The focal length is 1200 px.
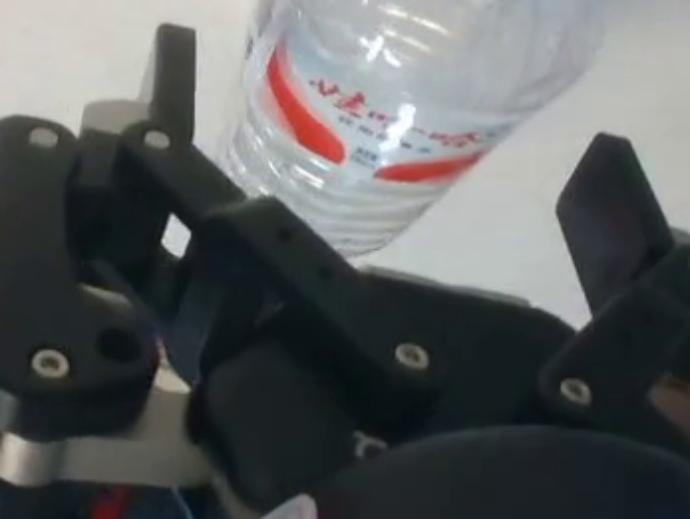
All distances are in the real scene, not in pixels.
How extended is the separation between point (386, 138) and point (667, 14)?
0.09 m

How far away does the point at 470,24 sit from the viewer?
8.33 inches

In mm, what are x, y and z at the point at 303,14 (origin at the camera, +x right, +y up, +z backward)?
(-8, 46, -227)

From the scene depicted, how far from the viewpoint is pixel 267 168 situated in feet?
0.98

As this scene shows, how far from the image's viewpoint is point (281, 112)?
10.45 inches

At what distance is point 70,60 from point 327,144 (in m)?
0.20

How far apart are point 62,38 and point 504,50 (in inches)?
9.60

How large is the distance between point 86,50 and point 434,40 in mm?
238

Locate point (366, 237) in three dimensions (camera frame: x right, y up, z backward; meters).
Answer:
(0.006, 0.006, -0.328)

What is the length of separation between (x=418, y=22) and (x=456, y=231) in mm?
311

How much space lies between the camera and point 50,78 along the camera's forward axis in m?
0.46

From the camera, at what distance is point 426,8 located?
0.691 ft

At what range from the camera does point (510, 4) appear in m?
0.21

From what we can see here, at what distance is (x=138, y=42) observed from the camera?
405mm

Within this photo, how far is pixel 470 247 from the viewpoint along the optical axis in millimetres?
538

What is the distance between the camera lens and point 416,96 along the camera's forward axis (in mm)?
230

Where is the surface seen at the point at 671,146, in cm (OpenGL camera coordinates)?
(9.8, 3.4, -37.9)
